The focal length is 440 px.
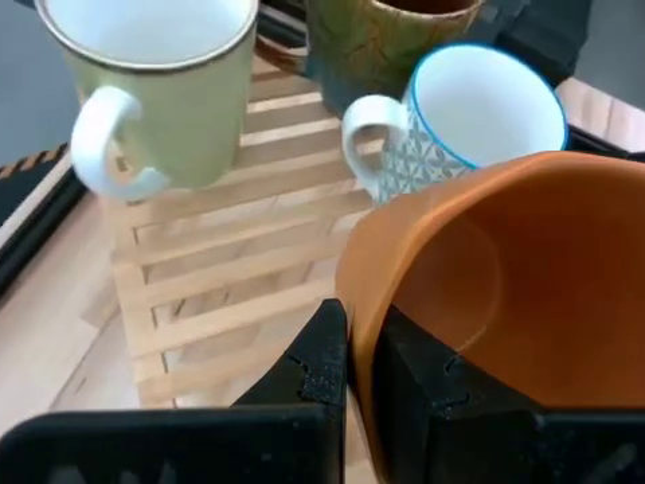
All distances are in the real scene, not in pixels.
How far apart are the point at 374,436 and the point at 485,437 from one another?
0.044 metres

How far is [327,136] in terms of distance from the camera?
0.324 meters

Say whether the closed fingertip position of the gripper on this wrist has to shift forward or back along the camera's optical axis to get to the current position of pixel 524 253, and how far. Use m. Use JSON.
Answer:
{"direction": "forward", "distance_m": 0.034}

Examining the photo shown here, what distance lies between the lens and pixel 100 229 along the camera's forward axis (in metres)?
0.442

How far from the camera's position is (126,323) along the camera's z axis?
0.246 metres

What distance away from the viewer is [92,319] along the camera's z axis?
15.97 inches

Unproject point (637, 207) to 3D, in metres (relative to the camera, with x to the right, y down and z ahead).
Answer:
(0.076, -0.008, 0.105)

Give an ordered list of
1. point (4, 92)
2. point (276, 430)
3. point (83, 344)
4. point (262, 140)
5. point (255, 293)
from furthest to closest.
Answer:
point (4, 92) → point (83, 344) → point (262, 140) → point (255, 293) → point (276, 430)

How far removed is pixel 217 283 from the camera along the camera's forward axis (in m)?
0.265

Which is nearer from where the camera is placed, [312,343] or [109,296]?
[312,343]

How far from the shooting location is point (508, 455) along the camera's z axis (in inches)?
1.57

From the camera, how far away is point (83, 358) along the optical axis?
1.281 feet

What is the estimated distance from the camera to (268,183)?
30.0 centimetres

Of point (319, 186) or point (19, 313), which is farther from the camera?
point (19, 313)

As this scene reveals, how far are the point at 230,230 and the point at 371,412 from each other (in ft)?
0.692

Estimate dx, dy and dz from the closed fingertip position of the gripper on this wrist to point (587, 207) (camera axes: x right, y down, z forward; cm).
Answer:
(6.0, -2.9, 0.4)

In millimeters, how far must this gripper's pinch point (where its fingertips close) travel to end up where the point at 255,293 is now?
166

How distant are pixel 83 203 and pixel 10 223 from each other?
0.223 ft

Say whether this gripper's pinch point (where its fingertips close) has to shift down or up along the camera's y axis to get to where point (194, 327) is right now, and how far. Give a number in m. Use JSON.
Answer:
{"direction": "down", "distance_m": 0.030}

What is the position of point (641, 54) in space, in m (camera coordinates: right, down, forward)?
(1.561, -0.917, 2.126)

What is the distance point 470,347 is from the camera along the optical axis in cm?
15.5

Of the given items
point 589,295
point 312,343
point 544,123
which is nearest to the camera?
point 312,343

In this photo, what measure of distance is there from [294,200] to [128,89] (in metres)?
0.134

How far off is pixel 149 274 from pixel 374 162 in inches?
6.07

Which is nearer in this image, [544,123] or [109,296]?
[544,123]

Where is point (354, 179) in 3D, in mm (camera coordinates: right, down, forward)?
(23, -45, 313)

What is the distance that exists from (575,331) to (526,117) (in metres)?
0.131
